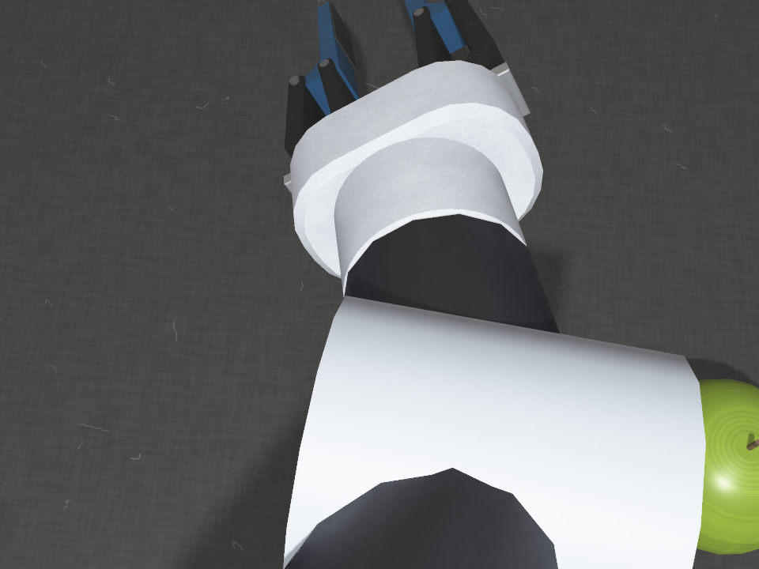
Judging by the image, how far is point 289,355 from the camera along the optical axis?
0.49 m

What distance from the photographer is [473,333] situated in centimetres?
21.9

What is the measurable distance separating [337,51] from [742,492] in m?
0.26

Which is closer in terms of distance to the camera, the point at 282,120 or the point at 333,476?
the point at 333,476

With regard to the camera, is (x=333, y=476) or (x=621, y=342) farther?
(x=621, y=342)

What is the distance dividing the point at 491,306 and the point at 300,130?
15.7 cm

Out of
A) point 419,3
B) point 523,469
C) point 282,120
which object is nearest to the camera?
point 523,469

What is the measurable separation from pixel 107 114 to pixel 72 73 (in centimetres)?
3.8

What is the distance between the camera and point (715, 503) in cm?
39.2

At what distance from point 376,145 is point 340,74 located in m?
0.10

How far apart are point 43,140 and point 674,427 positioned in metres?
0.44

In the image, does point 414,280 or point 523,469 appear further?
point 414,280

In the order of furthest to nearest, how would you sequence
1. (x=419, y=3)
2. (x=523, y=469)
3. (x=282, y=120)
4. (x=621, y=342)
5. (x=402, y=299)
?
1. (x=282, y=120)
2. (x=621, y=342)
3. (x=419, y=3)
4. (x=402, y=299)
5. (x=523, y=469)

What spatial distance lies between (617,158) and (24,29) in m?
0.37

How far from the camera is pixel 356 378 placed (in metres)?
0.20

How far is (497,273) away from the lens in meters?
0.25

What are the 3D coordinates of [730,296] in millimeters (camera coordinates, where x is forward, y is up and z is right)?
(498, -7, 189)

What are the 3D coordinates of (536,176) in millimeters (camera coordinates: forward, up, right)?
(314, 37, 53)

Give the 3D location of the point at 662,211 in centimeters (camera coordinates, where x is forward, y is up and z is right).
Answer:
(51.8, 4.1, 15.8)

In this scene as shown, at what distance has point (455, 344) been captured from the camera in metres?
0.21

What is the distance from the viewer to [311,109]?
387mm

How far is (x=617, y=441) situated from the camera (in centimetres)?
19.7

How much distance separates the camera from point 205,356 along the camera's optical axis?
486 mm
